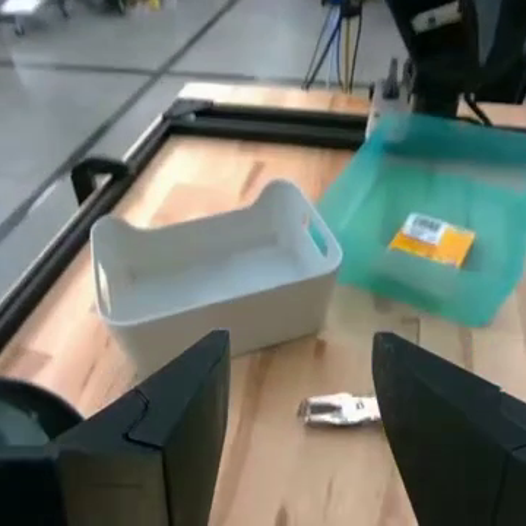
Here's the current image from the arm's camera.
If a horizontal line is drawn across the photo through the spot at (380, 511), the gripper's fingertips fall above it.
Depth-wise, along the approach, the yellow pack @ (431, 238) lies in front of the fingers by 373 mm.
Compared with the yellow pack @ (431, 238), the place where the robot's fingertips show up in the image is lower.
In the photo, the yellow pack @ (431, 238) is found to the right of the gripper.
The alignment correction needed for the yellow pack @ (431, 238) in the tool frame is 168 mm right and 84 mm down.
